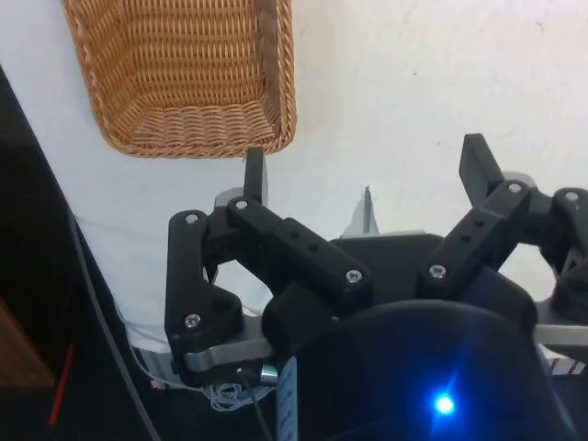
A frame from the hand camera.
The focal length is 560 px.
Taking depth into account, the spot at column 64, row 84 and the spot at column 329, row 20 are 28.0 centimeters apart.
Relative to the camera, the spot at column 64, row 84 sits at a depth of 58.5 centimeters.
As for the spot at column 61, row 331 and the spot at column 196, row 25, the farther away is the spot at column 61, row 331.
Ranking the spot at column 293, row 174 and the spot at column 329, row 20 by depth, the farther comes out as the spot at column 293, row 174.
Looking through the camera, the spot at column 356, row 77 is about 58.3 centimeters away.
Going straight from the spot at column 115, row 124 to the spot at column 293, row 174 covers 21.8 centimeters.
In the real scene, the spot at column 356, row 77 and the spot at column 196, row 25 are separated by 16.9 centimeters, point to point.
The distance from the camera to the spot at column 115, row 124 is 55.6 centimeters.
